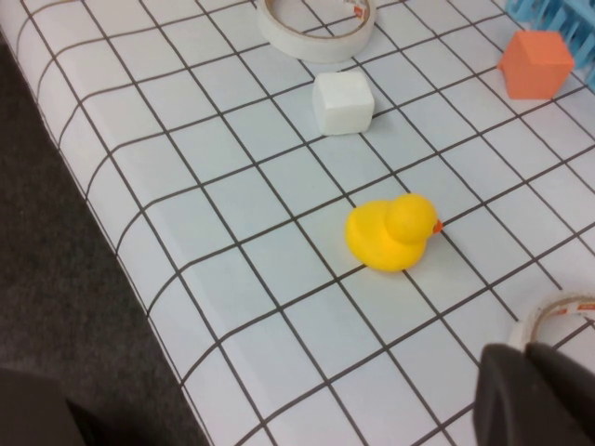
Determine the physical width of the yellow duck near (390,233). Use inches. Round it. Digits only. 2
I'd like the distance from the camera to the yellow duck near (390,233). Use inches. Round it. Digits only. 13
